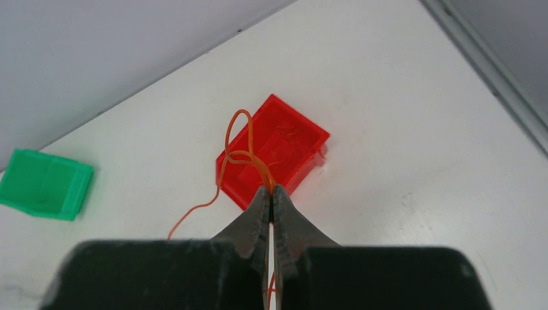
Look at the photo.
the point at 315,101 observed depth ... 20 in
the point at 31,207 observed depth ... 22 in
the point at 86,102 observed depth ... 25 in
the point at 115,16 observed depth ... 20 in
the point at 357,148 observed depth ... 18 in
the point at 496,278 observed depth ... 14 in
